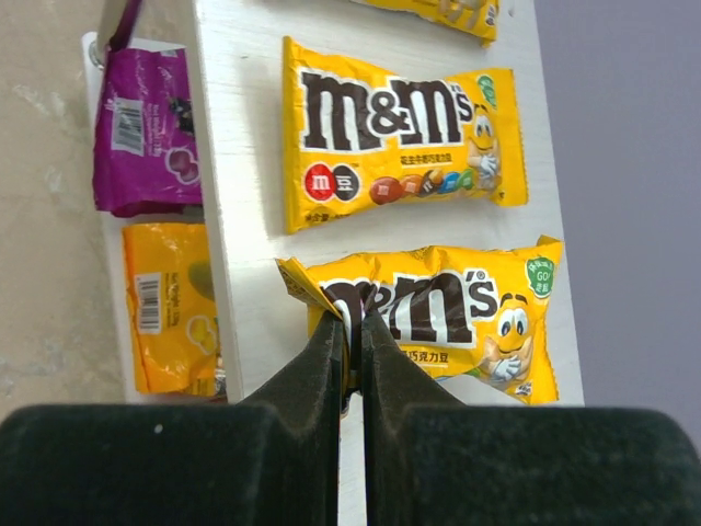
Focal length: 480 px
Operator: What is the distance between the camera and pixel (371, 333)? (Unit: cm) No need to be exact. Leave out the unit.
Robot: 12
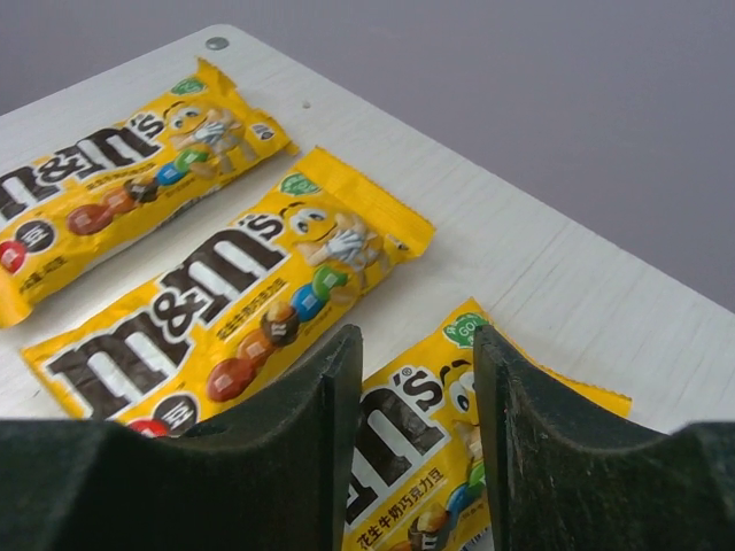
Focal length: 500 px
Operator: What is the distance between the camera and pixel (427, 70)? (Unit: cm) No need to be exact. Leave out the unit.
Robot: 41
